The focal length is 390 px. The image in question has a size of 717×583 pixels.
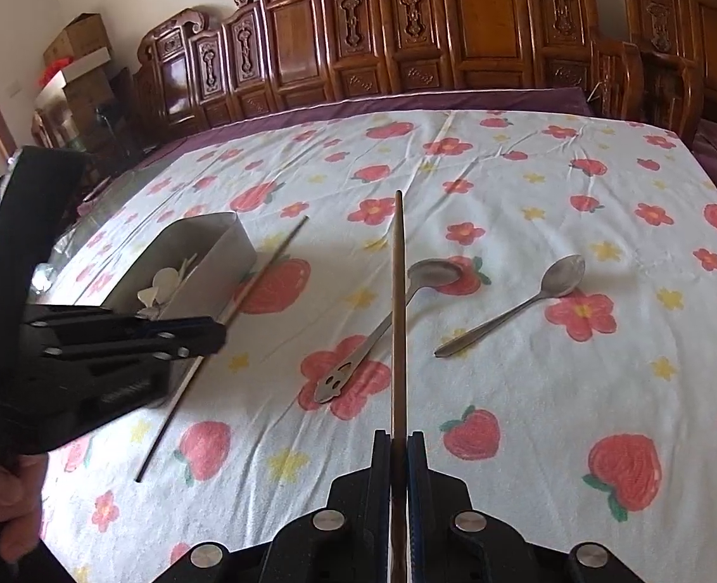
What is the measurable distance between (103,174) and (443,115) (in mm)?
1760

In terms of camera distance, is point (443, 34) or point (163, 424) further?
point (443, 34)

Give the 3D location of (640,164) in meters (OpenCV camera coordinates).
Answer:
(0.363, -0.186, 0.402)

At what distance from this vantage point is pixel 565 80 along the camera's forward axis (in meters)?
0.978

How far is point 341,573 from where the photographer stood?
6.1cm

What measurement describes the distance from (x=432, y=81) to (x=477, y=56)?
17.6cm

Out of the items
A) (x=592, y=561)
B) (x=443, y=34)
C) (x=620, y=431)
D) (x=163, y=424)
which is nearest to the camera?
(x=592, y=561)

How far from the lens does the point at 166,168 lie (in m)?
0.875

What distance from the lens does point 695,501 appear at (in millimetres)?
134

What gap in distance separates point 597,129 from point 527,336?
0.459 meters

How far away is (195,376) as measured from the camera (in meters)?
0.307

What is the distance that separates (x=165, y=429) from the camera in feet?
0.898

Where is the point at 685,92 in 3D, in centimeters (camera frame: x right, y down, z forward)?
(59.0, -41.6, 47.0)

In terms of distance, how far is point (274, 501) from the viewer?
0.210 metres

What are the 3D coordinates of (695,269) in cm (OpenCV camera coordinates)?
(30.0, -3.4, 25.6)

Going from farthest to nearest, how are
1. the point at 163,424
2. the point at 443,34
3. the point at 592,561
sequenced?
the point at 443,34 > the point at 163,424 > the point at 592,561

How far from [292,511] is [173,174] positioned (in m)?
0.818

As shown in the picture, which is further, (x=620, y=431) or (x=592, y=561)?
(x=620, y=431)

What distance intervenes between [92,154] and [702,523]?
2.254 meters

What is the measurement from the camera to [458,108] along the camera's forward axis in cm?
96.4

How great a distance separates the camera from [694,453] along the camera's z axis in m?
0.154

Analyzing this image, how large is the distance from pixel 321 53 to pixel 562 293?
54.14 inches

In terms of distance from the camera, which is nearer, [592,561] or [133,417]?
[592,561]
